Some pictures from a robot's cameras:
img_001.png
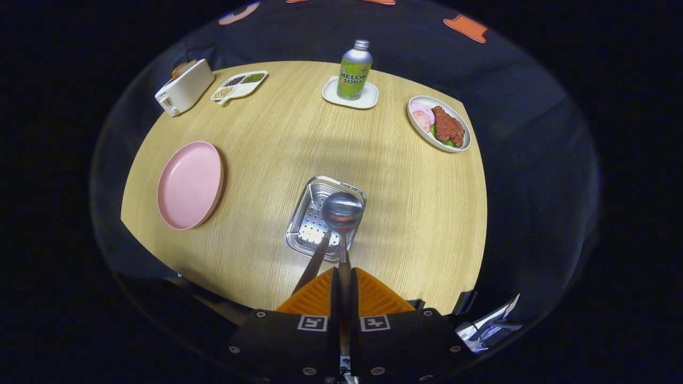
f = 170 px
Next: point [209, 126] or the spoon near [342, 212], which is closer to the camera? The spoon near [342, 212]
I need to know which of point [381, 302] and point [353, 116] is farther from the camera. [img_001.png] Point [353, 116]
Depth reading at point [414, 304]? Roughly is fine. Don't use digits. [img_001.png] Two hundred eighty millimetres
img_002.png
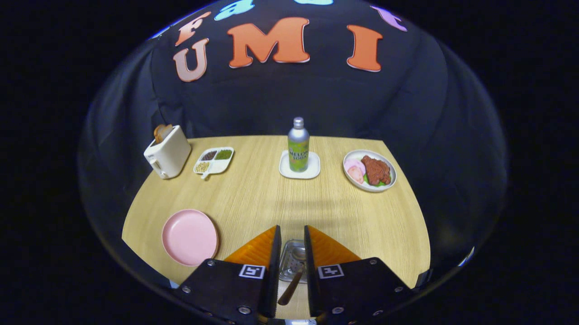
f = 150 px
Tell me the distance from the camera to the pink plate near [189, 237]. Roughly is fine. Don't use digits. Three hundred two millimetres
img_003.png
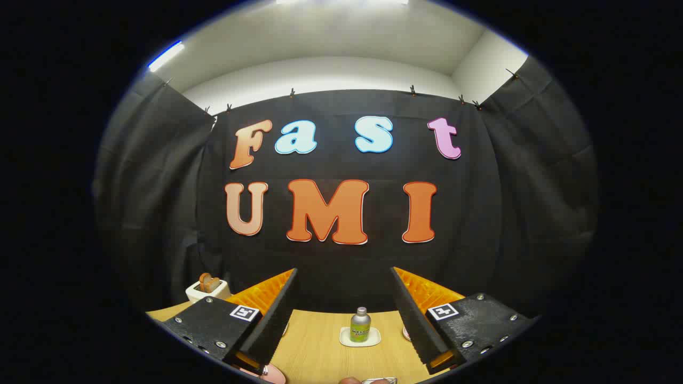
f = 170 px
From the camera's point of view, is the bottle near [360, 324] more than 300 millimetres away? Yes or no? Yes
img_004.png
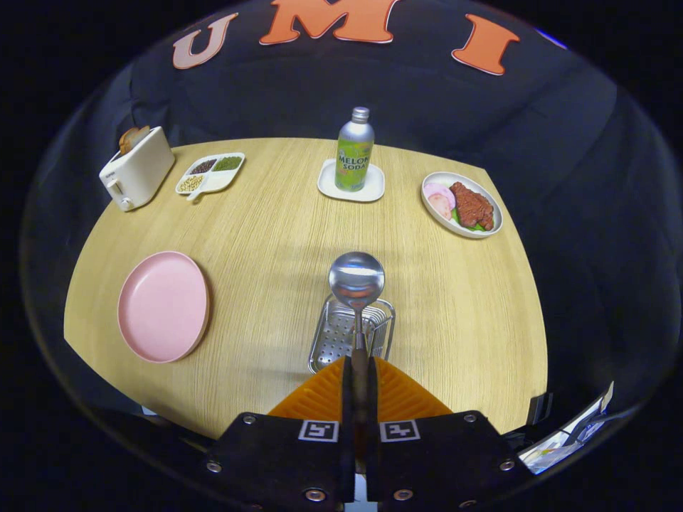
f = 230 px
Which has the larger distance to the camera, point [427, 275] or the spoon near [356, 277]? Point [427, 275]
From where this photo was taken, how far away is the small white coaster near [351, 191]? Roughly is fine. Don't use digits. Four hundred sixty-seven millimetres
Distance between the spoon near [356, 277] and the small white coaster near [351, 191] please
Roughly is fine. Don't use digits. Three hundred forty-eight millimetres
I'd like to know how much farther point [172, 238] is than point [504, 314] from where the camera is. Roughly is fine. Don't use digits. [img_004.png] Fifty-nine millimetres
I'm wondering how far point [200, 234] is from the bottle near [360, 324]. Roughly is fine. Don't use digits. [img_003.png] One thousand fifty-four millimetres
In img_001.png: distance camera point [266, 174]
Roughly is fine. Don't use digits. Three hundred ten millimetres
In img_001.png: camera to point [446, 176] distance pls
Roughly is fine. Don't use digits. Three hundred fifty-five millimetres
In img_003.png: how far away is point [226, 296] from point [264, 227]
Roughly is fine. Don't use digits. Four hundred forty-six millimetres
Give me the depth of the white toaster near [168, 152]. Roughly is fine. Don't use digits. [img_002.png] Four hundred thirty-three millimetres
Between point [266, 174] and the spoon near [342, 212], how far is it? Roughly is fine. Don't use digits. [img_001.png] Two hundred nineteen millimetres
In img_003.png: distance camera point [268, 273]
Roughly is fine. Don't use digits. Seven hundred sixty-five millimetres
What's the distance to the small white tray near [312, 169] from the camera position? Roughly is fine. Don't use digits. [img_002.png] Five hundred sixteen millimetres
